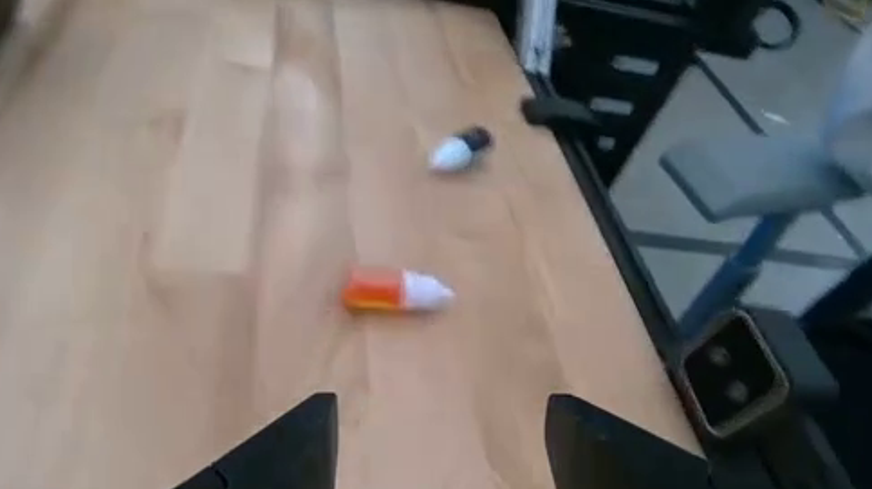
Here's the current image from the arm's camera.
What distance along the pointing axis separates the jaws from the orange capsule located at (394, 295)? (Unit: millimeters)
156 millimeters more.

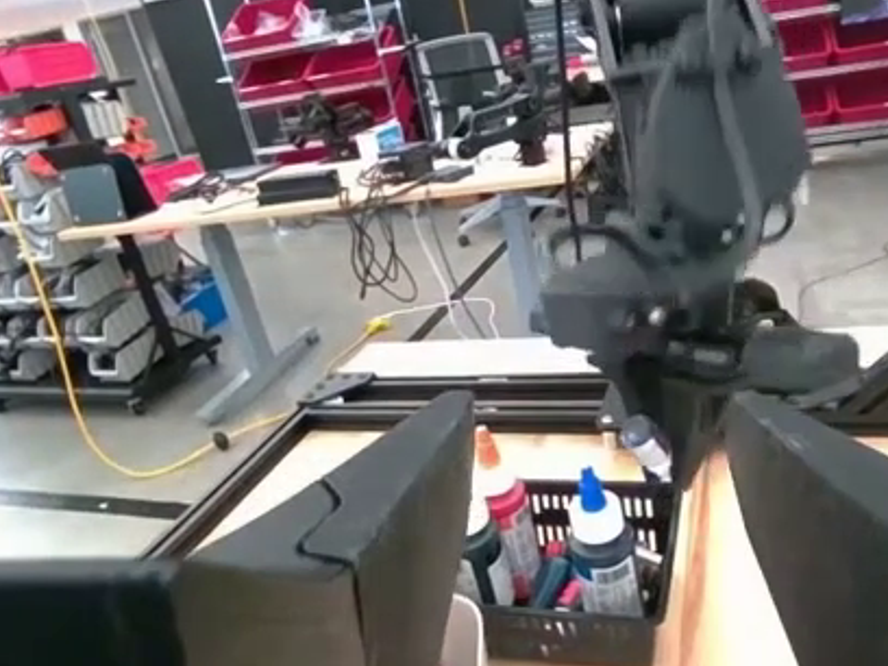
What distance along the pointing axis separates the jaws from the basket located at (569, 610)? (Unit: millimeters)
223 millimeters more.

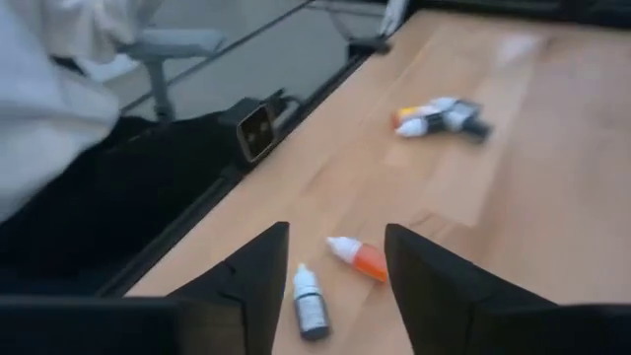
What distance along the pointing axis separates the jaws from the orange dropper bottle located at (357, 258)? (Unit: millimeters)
87 millimeters more.

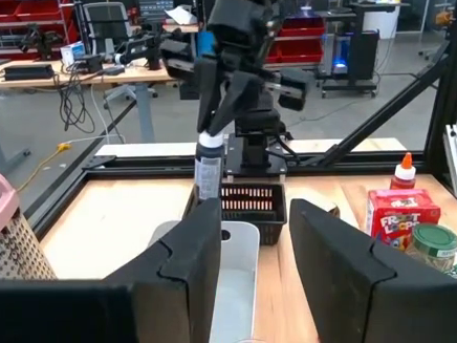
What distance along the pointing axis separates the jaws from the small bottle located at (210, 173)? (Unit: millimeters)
313 millimeters more.

